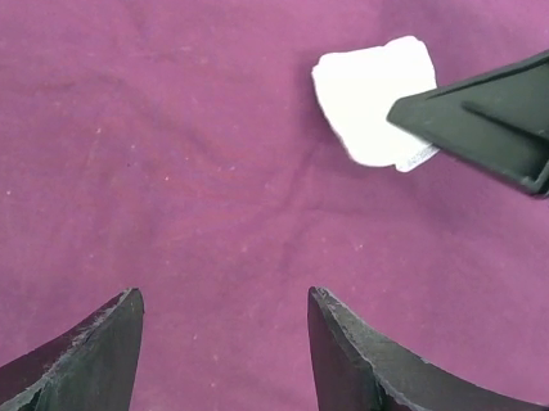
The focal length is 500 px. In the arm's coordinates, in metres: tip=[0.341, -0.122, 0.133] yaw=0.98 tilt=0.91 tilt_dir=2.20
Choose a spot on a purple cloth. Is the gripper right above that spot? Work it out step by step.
Purple cloth: at (79, 116)
Going straight down, the gripper lands at: (141, 259)
Offset right in the image ≈ -0.031 m
Offset up in the image ≈ 0.071 m
Image right, in the arm's axes = (cos(yaw), sin(yaw)) = (cos(0.98), sin(0.98)) = (0.557, 0.830)
Image up, in the arm's axes = (-sin(yaw), cos(yaw)) = (-0.830, 0.557)
Move = offset right × image right + offset up × image up = -0.031 × (0.557, 0.830) + 0.071 × (-0.830, 0.557) = (-0.076, 0.014) m
Goal = tip + move = (0.341, -0.122) + (-0.076, 0.014) = (0.265, -0.108) m
Length of the move = √((-0.076)² + 0.014²) = 0.077 m
Lined up (within 0.02 m)? 0.077 ≥ 0.02, so no
